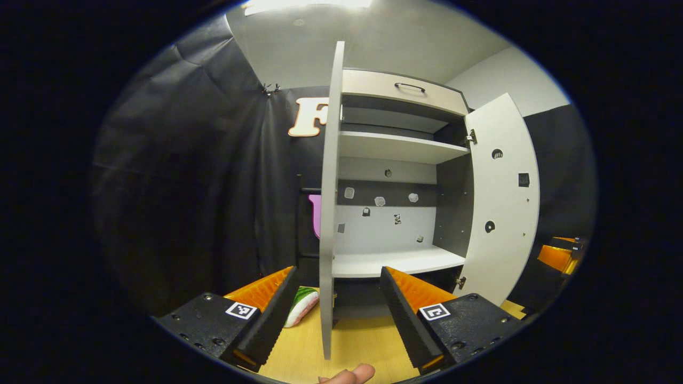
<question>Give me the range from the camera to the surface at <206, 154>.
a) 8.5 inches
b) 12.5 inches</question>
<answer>a</answer>
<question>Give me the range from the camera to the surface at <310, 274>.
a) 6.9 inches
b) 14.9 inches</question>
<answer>b</answer>
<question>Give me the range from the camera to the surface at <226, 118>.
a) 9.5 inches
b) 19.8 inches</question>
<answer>a</answer>
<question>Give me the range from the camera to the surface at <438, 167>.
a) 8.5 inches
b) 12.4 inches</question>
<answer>b</answer>
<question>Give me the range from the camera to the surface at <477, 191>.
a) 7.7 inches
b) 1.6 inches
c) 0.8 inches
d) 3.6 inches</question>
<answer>a</answer>
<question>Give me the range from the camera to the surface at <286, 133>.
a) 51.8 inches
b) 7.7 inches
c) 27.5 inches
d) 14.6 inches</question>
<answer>d</answer>
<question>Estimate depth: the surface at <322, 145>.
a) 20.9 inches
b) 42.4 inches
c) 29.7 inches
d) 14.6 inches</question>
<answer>d</answer>
